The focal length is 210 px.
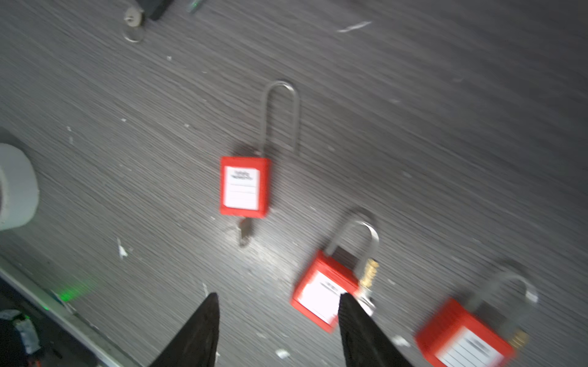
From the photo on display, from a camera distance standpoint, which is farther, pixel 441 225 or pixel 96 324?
pixel 96 324

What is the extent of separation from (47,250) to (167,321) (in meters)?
0.165

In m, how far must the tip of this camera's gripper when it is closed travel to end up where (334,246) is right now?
0.095

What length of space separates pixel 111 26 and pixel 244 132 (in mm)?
162

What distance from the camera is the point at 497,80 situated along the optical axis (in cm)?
14.5

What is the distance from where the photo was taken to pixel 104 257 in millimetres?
224

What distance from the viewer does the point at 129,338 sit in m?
0.229

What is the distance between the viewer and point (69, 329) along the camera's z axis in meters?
0.239

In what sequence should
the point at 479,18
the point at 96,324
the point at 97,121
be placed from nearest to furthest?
the point at 479,18, the point at 97,121, the point at 96,324

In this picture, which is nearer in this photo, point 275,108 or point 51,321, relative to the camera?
point 275,108

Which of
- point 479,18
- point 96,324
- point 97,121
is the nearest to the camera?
point 479,18

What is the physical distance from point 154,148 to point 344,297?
0.202m

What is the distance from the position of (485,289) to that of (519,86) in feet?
0.460

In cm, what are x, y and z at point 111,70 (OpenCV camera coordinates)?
(-16.5, -10.4, 20.0)

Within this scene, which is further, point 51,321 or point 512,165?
point 51,321

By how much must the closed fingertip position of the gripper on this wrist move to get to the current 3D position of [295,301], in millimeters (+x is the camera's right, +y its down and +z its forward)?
(13, 38, 73)

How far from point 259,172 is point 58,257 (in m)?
0.263

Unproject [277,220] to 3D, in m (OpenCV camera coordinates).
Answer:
(-0.004, 0.030, 0.184)

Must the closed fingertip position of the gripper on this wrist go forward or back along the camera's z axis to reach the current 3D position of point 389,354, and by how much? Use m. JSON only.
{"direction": "back", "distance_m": 0.033}

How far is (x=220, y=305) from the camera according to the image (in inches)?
7.99

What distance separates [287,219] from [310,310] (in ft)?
0.232

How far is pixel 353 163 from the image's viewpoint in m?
0.168

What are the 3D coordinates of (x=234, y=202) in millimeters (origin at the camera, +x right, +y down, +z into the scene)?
(-38, 13, 167)

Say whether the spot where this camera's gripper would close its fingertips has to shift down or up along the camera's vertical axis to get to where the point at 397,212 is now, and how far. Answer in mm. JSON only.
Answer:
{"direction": "up", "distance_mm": 30}

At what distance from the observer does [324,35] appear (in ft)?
0.532

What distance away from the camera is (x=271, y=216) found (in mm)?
185

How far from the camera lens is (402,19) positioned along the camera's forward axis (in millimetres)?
152
